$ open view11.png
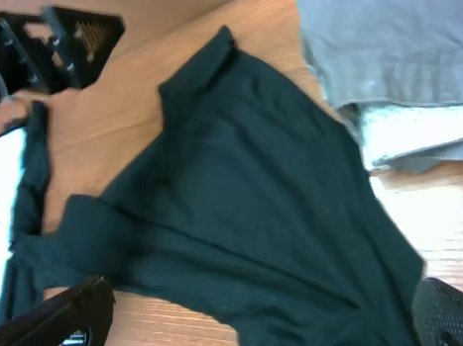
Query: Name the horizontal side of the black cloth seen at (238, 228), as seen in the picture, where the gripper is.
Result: Right
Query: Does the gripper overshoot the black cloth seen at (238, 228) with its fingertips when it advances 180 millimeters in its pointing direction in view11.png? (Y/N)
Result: N
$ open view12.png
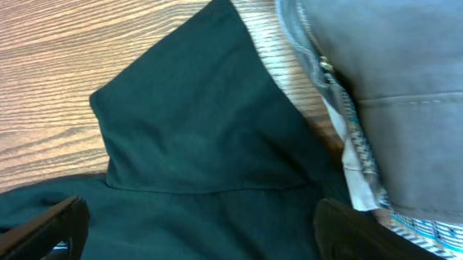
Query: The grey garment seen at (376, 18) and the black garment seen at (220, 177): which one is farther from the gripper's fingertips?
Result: The black garment
